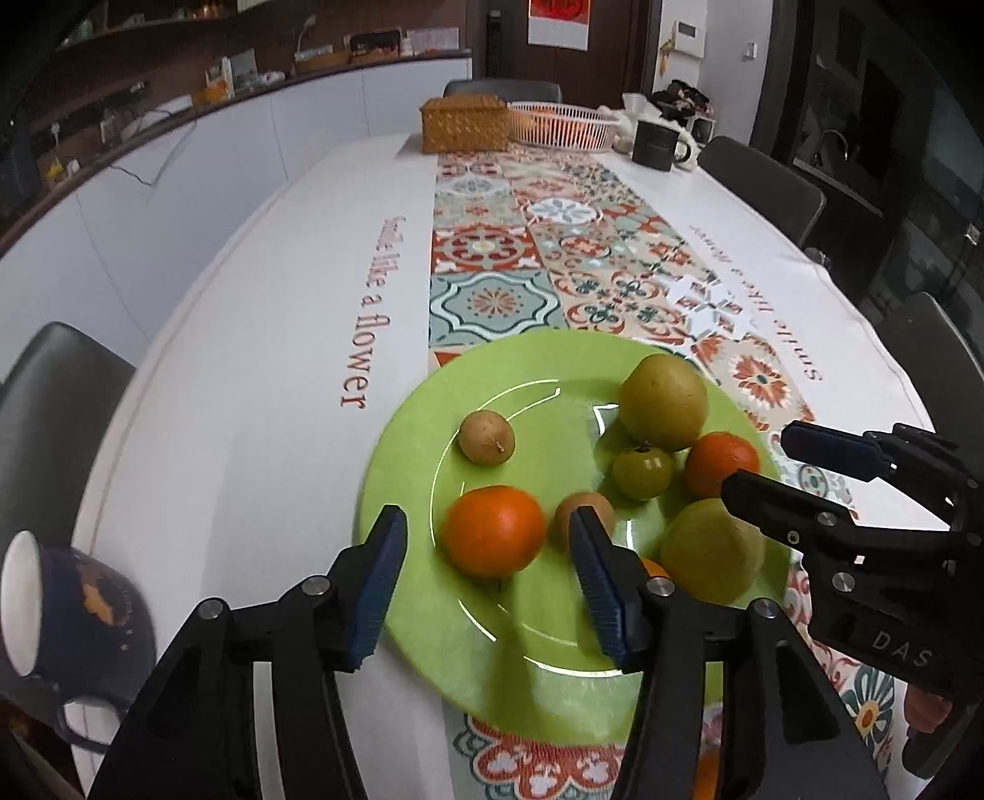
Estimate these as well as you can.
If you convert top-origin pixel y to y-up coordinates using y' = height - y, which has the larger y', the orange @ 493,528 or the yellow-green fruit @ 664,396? The yellow-green fruit.
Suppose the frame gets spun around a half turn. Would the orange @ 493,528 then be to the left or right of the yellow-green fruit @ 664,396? Right.
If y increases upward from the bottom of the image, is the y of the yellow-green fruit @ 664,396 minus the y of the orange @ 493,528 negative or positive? Positive.
